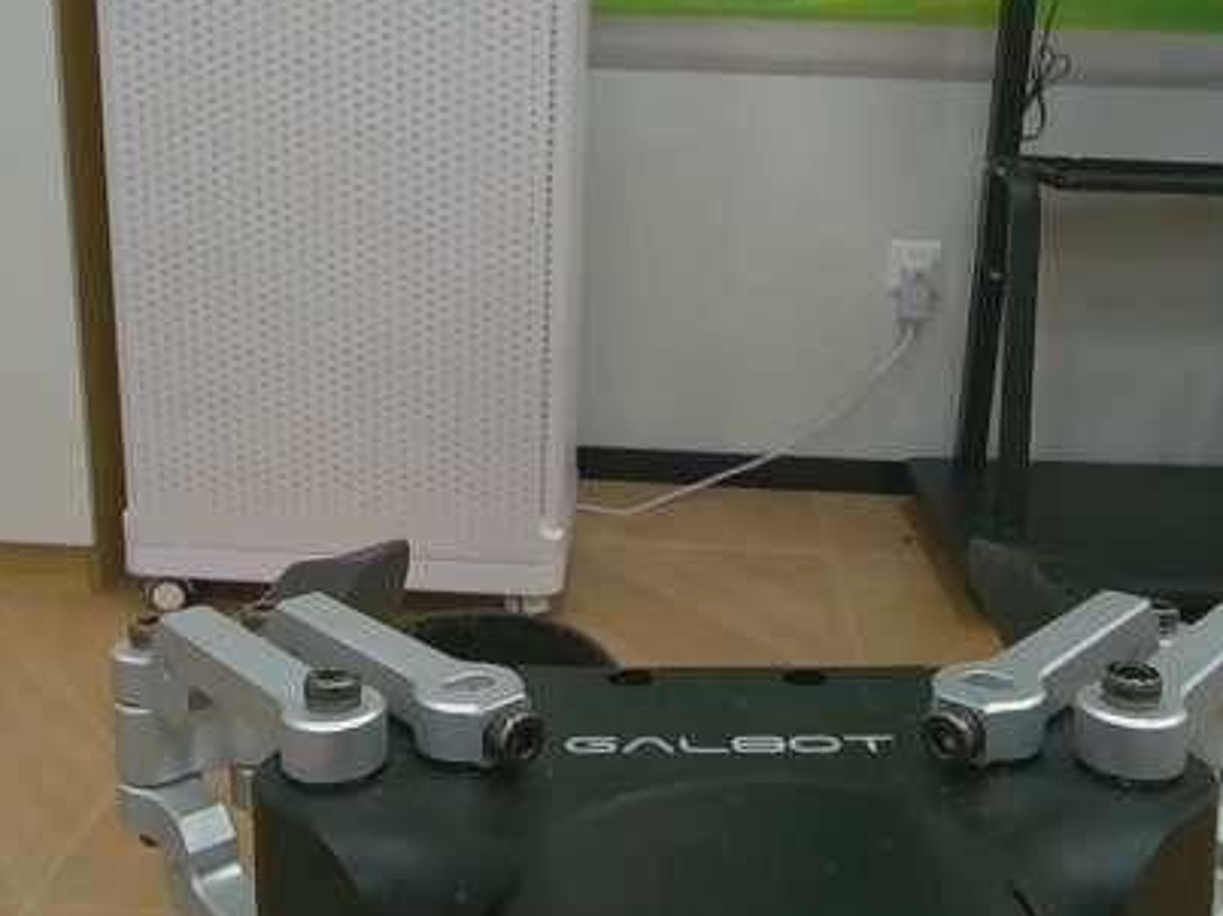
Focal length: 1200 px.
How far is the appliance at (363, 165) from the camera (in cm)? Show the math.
True size ≈ 56.3 cm
Edges: (108, 162), (582, 168)
Apparent size = √((582 − 108)² + (168 − 162)²) = 474 px
Depth = focal length × true size ÷ apparent size = 1200 × 56.3 ÷ 474 = 142.5 cm
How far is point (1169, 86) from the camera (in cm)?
184.3
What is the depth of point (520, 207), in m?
1.400
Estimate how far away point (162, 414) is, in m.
1.476
